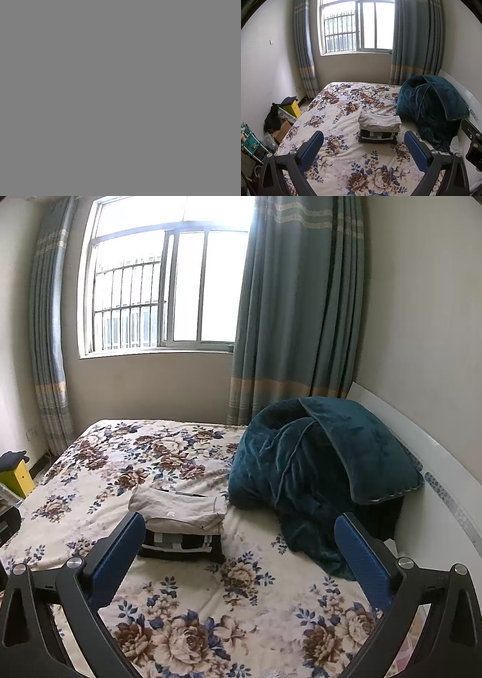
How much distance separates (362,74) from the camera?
1.73 meters

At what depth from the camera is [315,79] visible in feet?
5.91

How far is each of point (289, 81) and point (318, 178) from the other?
1.88 meters

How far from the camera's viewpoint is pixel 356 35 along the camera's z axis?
1.53 metres

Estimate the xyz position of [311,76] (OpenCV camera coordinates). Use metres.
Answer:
(-0.994, -0.435, 1.732)

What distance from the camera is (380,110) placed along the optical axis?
1.02 meters

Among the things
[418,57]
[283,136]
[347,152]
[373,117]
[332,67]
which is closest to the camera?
[347,152]

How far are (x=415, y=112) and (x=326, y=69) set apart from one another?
170.1cm

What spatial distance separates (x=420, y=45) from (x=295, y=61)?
237.7 cm

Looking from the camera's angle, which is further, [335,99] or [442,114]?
[335,99]

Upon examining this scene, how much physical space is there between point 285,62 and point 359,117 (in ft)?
6.00

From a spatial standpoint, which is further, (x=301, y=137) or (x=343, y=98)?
(x=343, y=98)

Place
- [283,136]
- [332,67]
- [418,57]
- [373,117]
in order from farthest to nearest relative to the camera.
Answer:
[332,67] > [418,57] > [283,136] > [373,117]

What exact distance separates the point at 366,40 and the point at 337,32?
23.96 inches

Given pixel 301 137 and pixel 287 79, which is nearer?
pixel 301 137

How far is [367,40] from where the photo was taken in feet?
5.11

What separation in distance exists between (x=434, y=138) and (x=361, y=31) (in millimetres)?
1876

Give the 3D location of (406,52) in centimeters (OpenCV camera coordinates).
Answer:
(70.5, -72.3, 132.6)

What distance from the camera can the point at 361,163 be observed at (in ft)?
1.85

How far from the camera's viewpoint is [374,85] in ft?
4.96

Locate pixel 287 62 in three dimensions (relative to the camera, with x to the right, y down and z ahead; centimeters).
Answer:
(-147.0, -72.3, 145.2)

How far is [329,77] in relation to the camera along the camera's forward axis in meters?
1.86

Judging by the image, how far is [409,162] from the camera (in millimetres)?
536
